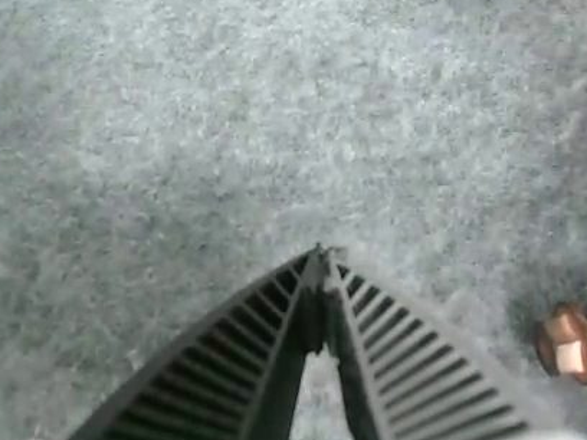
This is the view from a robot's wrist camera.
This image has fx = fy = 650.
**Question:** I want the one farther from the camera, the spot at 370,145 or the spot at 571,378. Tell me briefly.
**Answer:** The spot at 370,145 sits farther back.

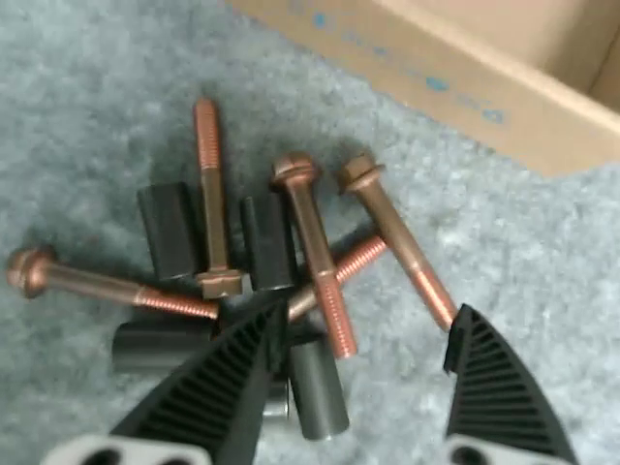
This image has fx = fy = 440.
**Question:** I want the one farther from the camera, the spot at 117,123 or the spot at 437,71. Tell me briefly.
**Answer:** The spot at 117,123 sits farther back.

